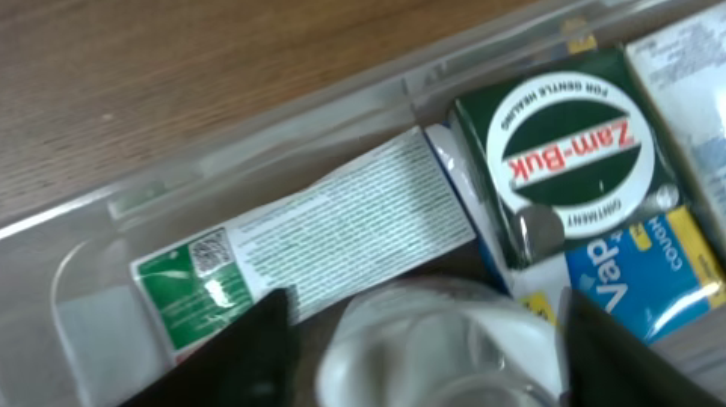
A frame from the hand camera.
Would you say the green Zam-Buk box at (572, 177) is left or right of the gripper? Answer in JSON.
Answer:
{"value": "right"}
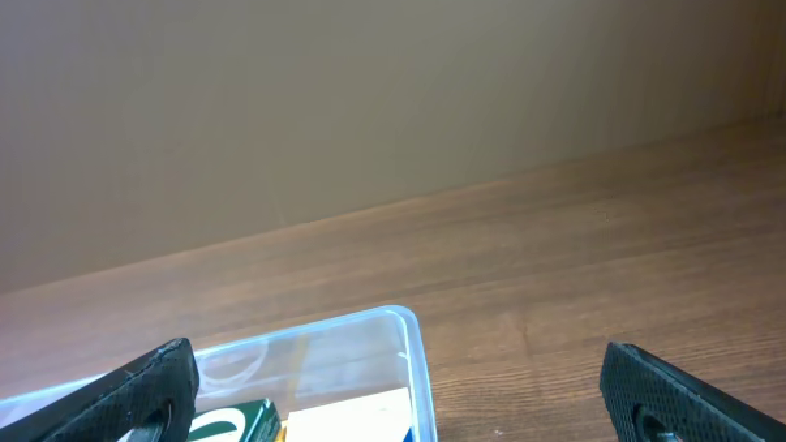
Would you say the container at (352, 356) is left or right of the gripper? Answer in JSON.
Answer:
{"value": "left"}
